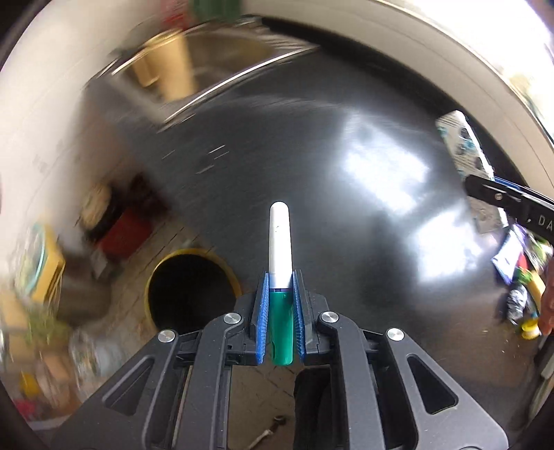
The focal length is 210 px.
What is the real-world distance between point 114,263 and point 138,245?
171 mm

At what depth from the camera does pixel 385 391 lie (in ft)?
0.165

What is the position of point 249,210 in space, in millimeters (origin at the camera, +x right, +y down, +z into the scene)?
(-30, -18, 219)

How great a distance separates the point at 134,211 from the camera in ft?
2.838

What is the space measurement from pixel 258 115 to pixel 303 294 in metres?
0.256

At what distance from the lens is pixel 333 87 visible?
30.0cm

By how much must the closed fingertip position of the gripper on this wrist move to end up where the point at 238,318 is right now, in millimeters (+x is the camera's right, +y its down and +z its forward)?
(-16, 2, -51)

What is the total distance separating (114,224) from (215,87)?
0.811 m

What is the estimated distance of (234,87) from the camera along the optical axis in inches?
11.61

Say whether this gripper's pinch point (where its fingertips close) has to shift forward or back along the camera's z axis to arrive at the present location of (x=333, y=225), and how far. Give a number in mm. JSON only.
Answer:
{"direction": "forward", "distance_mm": 84}

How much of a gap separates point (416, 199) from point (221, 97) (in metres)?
0.322

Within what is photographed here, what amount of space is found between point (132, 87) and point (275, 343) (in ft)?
1.788

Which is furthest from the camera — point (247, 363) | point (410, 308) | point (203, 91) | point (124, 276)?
point (124, 276)

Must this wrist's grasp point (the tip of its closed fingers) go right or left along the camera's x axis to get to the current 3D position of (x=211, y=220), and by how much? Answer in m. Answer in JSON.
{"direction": "left", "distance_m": 0.069}

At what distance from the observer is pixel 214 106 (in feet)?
0.907

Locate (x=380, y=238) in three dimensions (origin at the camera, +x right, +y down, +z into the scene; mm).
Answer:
(110, 12, 211)

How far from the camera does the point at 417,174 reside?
0.796 ft

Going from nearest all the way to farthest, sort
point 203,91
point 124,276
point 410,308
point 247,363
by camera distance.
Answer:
1. point 247,363
2. point 410,308
3. point 203,91
4. point 124,276

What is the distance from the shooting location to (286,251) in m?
0.128

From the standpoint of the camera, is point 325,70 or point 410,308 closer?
point 410,308

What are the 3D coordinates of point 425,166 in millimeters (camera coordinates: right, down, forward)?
(216, -89, 248)

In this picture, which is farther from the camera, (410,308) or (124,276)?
(124,276)

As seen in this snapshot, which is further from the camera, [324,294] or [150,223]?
[150,223]

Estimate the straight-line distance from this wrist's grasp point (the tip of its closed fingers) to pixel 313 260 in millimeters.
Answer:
80

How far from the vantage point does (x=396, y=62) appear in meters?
0.322

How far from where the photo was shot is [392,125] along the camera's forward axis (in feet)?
0.895

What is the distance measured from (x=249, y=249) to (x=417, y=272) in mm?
187
